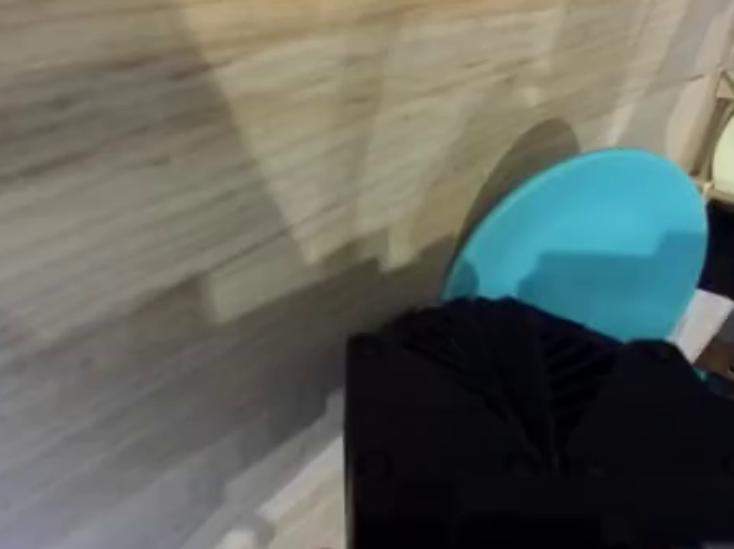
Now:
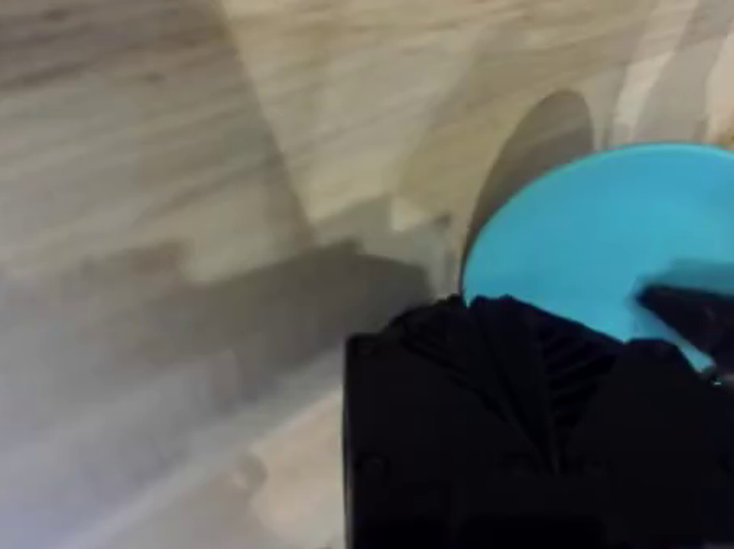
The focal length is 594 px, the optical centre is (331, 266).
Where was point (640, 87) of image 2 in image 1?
[606, 137]
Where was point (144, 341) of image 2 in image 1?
[143, 433]
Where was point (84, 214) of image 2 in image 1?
[84, 307]
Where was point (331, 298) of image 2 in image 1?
[330, 367]
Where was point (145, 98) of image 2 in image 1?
[152, 182]
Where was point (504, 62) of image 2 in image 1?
[490, 123]
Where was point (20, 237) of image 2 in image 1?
[16, 337]
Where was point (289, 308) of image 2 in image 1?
[289, 382]
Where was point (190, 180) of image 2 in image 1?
[194, 261]
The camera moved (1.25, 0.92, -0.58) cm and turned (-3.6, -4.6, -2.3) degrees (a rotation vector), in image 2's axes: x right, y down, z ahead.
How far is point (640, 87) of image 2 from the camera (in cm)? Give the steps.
Match in image 1: (606, 137)
Lens distortion: small
Without the rotation = (606, 137) rotated by (3.6, 4.6, 2.3) degrees = (677, 104)
Parallax in x = 677 - 640 = 37 px
Pixels from centre = 677 - 331 = 346 px
Depth = (focal length * move right - pixels from centre * move ahead) / parallax = (594 * 1.25 - 346 * (-0.58)) / 37 = (742.5 - (-200.68)) / 37 = 943.18 / 37 = 25.5 cm
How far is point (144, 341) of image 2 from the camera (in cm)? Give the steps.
Match in image 1: (143, 433)
Lens distortion: small
Without the rotation = (143, 433) rotated by (3.6, 4.6, 2.3) degrees = (191, 384)
Parallax in x = 191 - 144 = 47 px
Pixels from centre = 191 - 331 = -140 px
Depth = (focal length * move right - pixels from centre * move ahead) / parallax = (594 * 1.25 - (-140) * (-0.58)) / 47 = (742.5 - 81.2) / 47 = 661.3 / 47 = 14.1 cm
